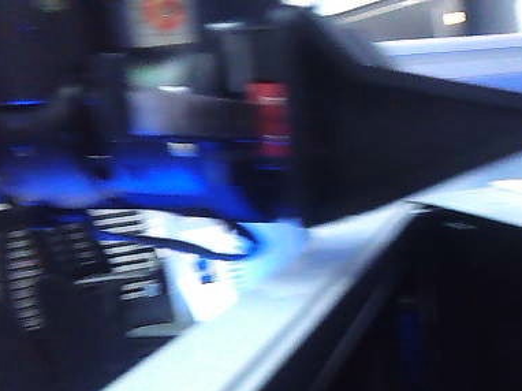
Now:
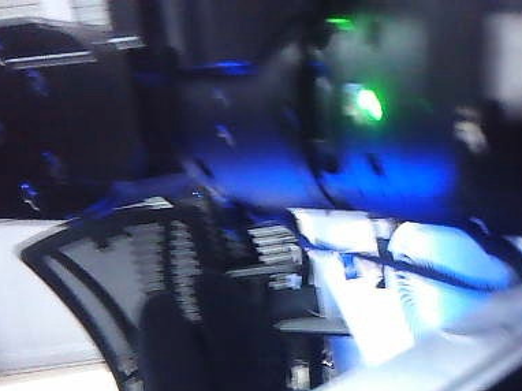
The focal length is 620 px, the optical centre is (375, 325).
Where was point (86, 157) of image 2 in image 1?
out of view
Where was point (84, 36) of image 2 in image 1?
out of view
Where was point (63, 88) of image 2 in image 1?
out of view
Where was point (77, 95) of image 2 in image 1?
out of view
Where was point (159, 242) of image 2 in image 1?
out of view
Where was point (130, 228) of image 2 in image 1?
out of view
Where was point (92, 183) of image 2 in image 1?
out of view
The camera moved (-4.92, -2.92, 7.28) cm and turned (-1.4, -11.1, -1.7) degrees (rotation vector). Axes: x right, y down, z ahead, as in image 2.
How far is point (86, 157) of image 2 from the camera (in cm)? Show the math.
In image 1: out of view, so can't triangulate
Estimated depth: about 17.2 cm
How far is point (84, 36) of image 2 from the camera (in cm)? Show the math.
In image 1: out of view, so can't triangulate
Estimated depth: about 16.4 cm
